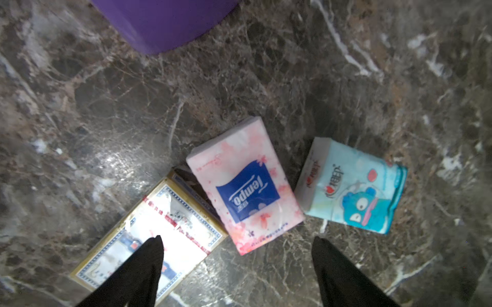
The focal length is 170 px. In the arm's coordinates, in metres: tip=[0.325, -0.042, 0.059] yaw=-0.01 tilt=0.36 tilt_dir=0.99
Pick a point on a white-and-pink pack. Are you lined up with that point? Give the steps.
White-and-pink pack: pixel (234, 164)
Where the gripper would land: (236, 229)
Offset right in the picture ≈ 0.000 m
Offset up in the picture ≈ 0.040 m
Picture right, in the arm's axes = (cos(yaw), sin(yaw)) = (cos(-0.01), sin(-0.01)) = (1.000, -0.010)
Picture up, in the arm's axes = (-sin(yaw), cos(yaw)) = (0.010, 1.000)
Move = offset right * picture right + offset up * picture up = 0.000 * (1.000, -0.010) + 0.040 * (0.010, 1.000) = (0.000, 0.040) m
New position = tip + move = (0.325, -0.042) + (0.000, 0.040) = (0.325, -0.002) m
Length of the move = sqrt(0.000^2 + 0.040^2) = 0.040 m
Lined up (within 0.02 m)? 0.040 >= 0.02, so no
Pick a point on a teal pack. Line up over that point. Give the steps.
Teal pack: pixel (349, 189)
Where the gripper would land: (236, 229)
Offset right in the picture ≈ 0.079 m
Offset up in the picture ≈ 0.020 m
Picture right, in the arm's axes = (cos(yaw), sin(yaw)) = (cos(-0.01), sin(-0.01)) = (1.000, -0.010)
Picture up, in the arm's axes = (-sin(yaw), cos(yaw)) = (0.010, 1.000)
Move = offset right * picture right + offset up * picture up = 0.079 * (1.000, -0.010) + 0.020 * (0.010, 1.000) = (0.079, 0.019) m
New position = tip + move = (0.325, -0.042) + (0.079, 0.019) = (0.404, -0.023) m
Length of the move = sqrt(0.079^2 + 0.019^2) = 0.081 m
Lined up before the move (within 0.02 m)? 0.081 >= 0.02, so no
